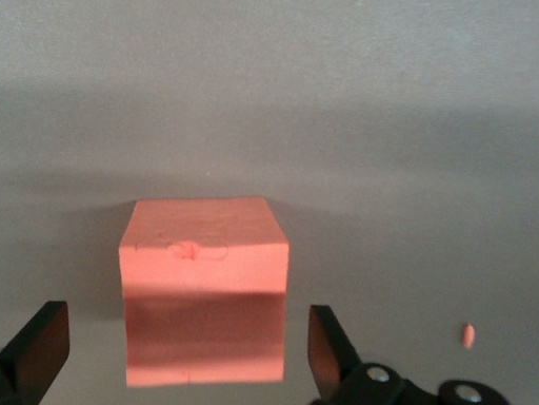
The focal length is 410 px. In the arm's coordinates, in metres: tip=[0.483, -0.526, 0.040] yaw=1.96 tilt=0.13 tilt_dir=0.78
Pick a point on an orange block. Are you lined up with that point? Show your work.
Orange block: at (202, 286)
Spot straight below the gripper: (189, 327)
Offset right in the picture ≈ 0.005 m
Offset up in the picture ≈ 0.024 m
Picture right, in the arm's axes = (cos(yaw), sin(yaw)) = (cos(1.96), sin(1.96)) = (-0.379, 0.925)
Picture up, in the arm's axes = (-sin(yaw), cos(yaw)) = (-0.925, -0.379)
Move = offset right * picture right + offset up * picture up = 0.005 * (-0.379, 0.925) + 0.024 * (-0.925, -0.379) = (-0.024, -0.004) m
New position = tip + move = (0.483, -0.526) + (-0.024, -0.004) = (0.459, -0.530) m
Distance to move = sqrt((-0.024)^2 + (-0.004)^2) = 0.024 m
Lined up (within 0.02 m)? 0.024 >= 0.02, so no
